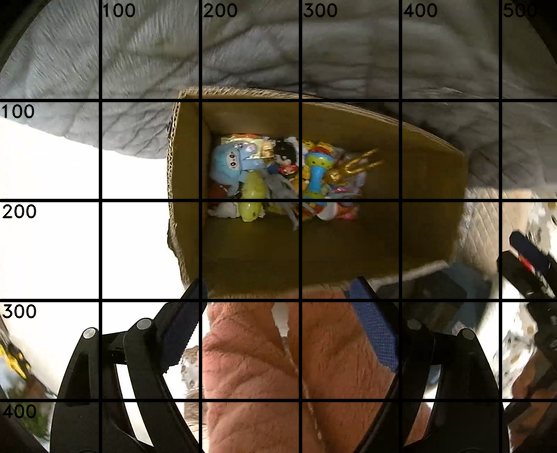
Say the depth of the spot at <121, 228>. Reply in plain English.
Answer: That's 49.3 centimeters.
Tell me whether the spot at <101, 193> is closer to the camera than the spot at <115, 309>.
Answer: Yes.
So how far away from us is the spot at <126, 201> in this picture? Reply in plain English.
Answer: It's 47.7 centimeters away.
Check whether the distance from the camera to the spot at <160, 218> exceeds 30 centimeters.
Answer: Yes.
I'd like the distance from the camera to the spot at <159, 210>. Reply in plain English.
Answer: Roughly 51.3 centimeters from the viewpoint.
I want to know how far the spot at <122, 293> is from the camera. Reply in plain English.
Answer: It's about 54.0 centimeters away.
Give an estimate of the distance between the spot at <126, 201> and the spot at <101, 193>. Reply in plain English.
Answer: About 9.3 centimeters, straight-line.
